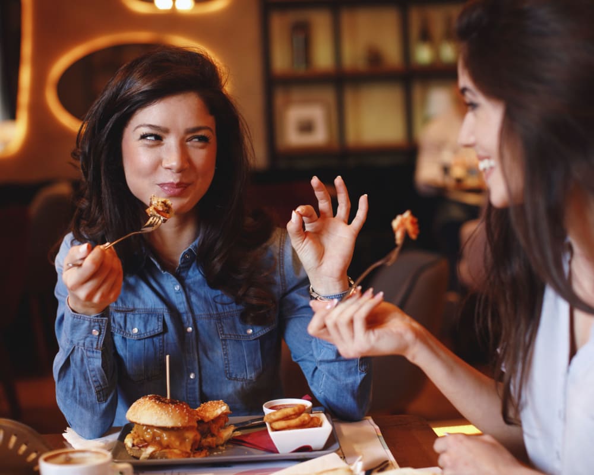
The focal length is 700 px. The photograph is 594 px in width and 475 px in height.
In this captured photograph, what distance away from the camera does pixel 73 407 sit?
4.95 feet

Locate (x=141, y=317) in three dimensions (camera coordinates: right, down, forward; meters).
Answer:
(-0.38, 0.19, 1.68)

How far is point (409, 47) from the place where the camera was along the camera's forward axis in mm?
6289

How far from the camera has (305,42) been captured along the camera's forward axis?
621 centimetres

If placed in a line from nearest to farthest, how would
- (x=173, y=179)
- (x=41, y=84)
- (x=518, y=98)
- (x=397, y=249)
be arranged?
1. (x=518, y=98)
2. (x=397, y=249)
3. (x=173, y=179)
4. (x=41, y=84)

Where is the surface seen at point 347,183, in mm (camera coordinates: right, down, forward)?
(431, -457, 5926)

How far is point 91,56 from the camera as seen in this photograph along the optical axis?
6.11 meters

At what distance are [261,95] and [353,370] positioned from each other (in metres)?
5.03

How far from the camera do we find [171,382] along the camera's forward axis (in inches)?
65.7

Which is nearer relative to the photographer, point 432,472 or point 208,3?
point 432,472

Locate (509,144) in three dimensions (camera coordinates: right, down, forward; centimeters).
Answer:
(32, -14, 106)

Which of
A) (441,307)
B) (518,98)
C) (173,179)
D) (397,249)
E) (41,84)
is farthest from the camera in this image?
(41,84)

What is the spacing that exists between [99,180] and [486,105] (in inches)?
41.0

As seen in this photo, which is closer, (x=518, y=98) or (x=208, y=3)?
(x=518, y=98)

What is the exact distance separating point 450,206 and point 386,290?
9.03 feet

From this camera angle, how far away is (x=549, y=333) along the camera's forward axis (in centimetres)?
120

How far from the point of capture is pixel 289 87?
6.35 meters

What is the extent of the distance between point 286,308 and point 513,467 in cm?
83

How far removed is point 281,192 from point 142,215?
1873 mm

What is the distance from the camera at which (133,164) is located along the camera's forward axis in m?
1.65

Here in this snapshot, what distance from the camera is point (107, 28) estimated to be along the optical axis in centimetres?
616

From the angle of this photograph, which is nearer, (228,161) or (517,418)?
(517,418)

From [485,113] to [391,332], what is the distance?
389mm
